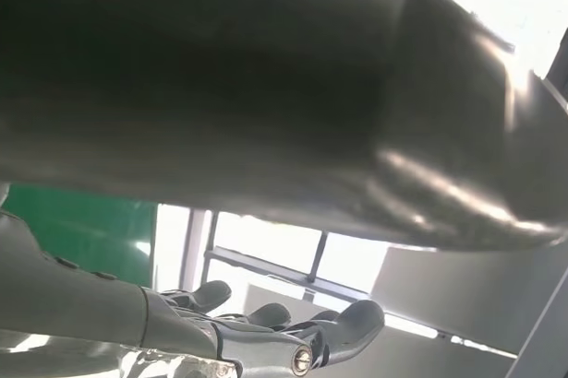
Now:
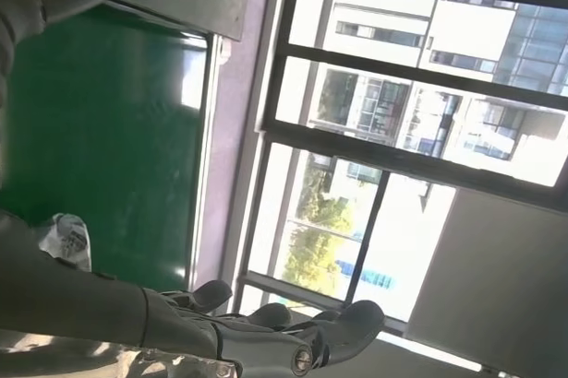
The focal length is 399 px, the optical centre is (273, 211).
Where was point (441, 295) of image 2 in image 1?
[400, 267]
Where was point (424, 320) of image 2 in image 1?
[384, 291]
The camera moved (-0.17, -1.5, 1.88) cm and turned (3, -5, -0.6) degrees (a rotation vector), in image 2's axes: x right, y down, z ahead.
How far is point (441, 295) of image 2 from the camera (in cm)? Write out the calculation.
In image 1: (400, 267)
Lens distortion: small
Without the rotation = (400, 267) rotated by (-3, 5, 0.6) degrees = (440, 292)
Parallax in y = 292 − 295 = -3 px, too small to triangulate
Estimated depth ≈ 305.5 cm
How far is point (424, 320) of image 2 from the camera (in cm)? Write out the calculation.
In image 1: (384, 291)
Lens distortion: small
Without the rotation = (384, 291) rotated by (-3, 5, 0.6) degrees = (423, 317)
Parallax in y = 317 − 320 = -3 px, too small to triangulate
Estimated depth ≈ 313.7 cm
